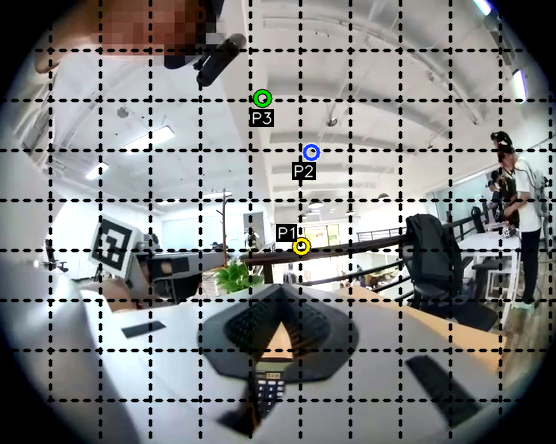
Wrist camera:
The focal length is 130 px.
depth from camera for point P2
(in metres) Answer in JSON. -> {"value_m": 3.83}
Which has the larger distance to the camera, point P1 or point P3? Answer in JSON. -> {"value": "point P1"}
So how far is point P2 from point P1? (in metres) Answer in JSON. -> {"value_m": 4.55}
